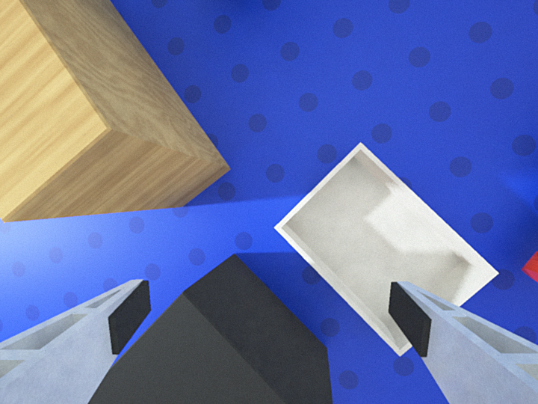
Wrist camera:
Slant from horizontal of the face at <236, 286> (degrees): 90 deg
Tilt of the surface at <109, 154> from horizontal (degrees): 90 deg
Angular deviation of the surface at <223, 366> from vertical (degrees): 90 deg
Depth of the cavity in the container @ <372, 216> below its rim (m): 0.030 m
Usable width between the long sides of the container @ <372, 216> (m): 0.069 m
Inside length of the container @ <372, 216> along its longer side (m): 0.103 m
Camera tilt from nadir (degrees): 9 deg
